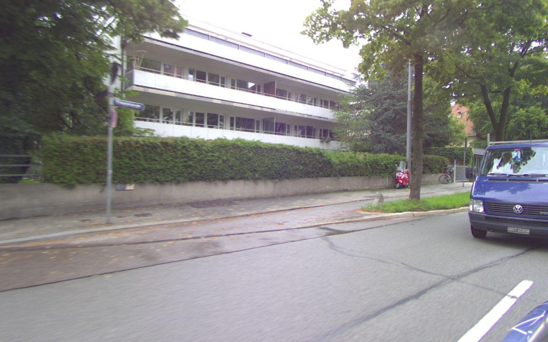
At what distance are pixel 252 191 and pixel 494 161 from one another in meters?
7.76

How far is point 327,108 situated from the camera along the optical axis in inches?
1143

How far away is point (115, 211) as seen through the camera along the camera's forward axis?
344 inches

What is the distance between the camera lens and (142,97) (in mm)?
19379

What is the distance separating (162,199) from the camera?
33.5ft

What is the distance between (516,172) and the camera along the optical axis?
7.02m

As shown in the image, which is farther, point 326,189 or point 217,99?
point 217,99

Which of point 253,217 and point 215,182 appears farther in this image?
point 215,182

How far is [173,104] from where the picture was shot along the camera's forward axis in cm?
2079

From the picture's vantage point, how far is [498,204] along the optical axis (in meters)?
6.79

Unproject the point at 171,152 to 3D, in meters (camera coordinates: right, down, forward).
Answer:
(-3.23, -0.56, 10.10)

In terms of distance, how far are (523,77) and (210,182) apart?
59.1 ft

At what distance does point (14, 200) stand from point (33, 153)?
116 centimetres

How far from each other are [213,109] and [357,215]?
51.4ft

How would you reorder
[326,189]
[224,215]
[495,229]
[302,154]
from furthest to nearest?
[326,189], [302,154], [224,215], [495,229]

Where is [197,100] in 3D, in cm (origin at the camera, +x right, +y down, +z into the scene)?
(-501, -441, 2098)

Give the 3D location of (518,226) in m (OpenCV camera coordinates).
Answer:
(4.70, 1.03, 6.47)

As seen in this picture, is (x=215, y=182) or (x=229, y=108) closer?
(x=215, y=182)

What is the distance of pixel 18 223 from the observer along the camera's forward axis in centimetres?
718

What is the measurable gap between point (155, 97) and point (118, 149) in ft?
38.8

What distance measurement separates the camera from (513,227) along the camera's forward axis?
6.52 m

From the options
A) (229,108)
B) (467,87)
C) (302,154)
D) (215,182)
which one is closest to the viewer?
(215,182)

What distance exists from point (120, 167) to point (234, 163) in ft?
13.2
